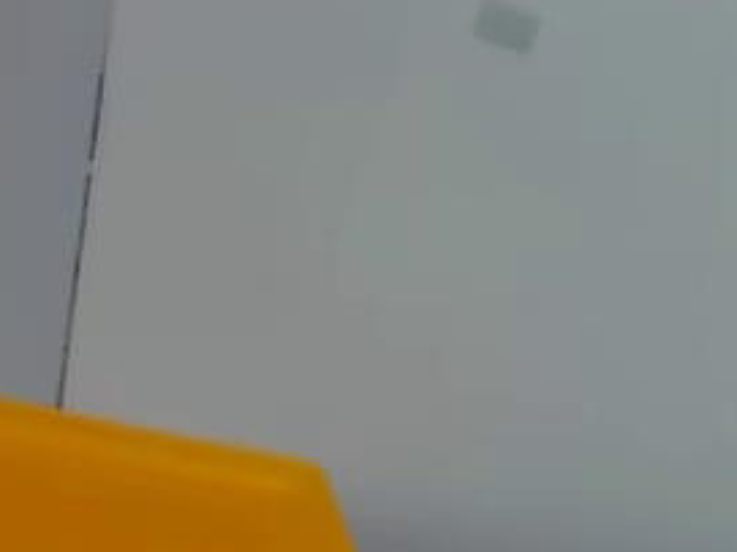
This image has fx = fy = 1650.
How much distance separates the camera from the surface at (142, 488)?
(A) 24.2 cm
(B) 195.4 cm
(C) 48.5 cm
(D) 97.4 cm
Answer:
C
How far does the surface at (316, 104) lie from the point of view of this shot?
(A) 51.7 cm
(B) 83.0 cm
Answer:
B
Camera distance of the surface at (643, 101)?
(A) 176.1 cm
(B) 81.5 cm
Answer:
B
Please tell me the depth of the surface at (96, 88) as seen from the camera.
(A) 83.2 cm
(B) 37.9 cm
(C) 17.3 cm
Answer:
A
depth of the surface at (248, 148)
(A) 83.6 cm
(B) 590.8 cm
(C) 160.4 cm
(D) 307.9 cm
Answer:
A
